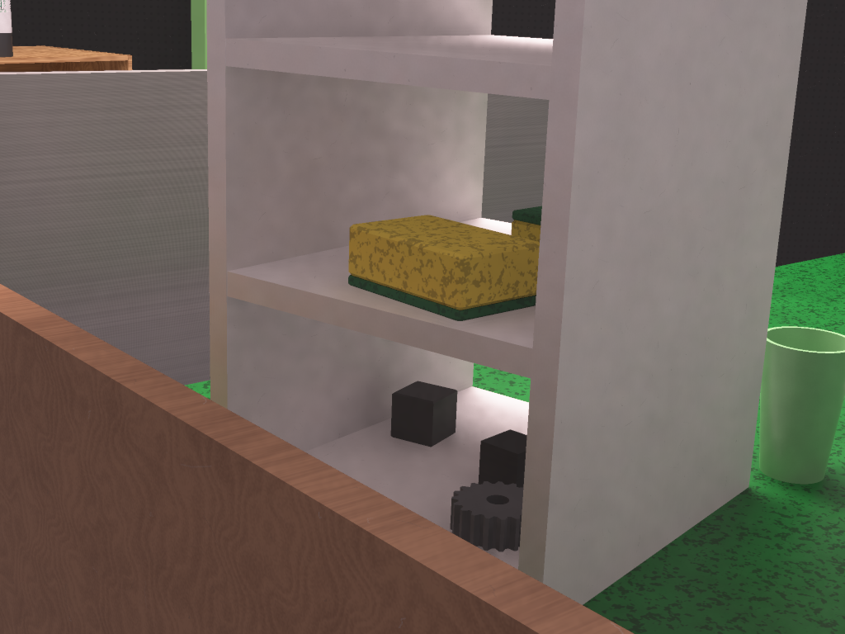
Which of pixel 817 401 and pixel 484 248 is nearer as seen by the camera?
pixel 484 248

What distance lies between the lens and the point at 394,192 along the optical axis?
2.785 feet

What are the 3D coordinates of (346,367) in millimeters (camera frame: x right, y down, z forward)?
(-54, 36, 845)

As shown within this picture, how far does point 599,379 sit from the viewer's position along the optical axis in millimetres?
631

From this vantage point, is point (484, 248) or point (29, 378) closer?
point (29, 378)

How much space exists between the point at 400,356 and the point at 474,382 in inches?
6.24

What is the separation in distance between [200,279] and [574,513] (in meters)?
0.68

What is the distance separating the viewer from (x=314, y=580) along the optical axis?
0.39 m

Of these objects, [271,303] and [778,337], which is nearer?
[271,303]

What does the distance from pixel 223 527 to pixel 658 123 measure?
1.082 feet

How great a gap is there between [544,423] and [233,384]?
238mm

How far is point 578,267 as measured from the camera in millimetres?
591

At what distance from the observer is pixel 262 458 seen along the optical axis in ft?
1.35

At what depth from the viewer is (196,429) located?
1.425 feet

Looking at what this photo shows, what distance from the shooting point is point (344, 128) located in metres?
0.80

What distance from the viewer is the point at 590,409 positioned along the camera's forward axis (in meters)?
0.63

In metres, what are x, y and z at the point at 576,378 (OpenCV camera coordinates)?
(0.079, 0.031, 0.611)
